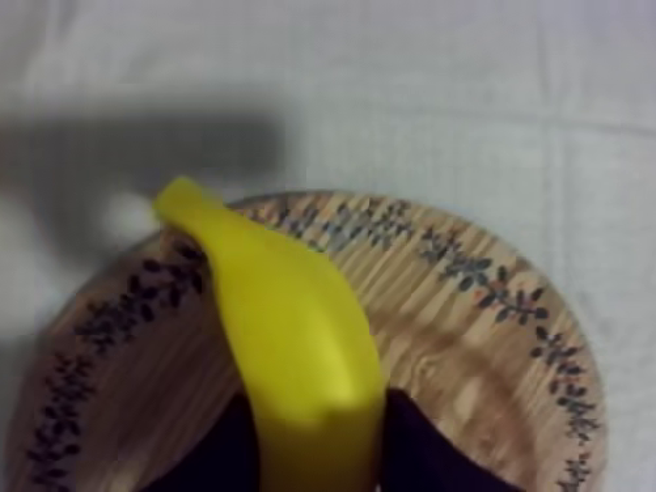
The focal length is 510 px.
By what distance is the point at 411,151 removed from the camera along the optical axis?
267 mm

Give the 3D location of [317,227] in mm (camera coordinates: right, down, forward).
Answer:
(-5, -9, 246)

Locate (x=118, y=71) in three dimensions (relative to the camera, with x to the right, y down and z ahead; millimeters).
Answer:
(-106, -90, 232)

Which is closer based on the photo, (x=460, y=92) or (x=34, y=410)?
(x=34, y=410)

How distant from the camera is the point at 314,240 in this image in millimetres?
245

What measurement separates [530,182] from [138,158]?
21.8cm

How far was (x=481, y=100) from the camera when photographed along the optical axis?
10.86 inches

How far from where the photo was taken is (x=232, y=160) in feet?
0.803

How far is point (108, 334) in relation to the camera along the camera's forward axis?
22.5 centimetres

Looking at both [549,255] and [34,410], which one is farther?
[549,255]

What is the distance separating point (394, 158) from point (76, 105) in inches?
6.62

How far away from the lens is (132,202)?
235mm

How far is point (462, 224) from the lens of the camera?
254 millimetres

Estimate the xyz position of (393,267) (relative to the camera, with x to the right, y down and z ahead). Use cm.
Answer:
(3.2, 1.1, 25.1)

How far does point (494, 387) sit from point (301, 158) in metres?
0.161

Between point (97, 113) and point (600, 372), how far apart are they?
0.328m

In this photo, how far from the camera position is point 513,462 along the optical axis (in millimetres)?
263

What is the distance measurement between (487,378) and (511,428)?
0.119 feet

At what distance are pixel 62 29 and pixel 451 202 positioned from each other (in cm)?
23.1

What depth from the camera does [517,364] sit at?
0.261 metres

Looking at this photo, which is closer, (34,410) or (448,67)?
(34,410)
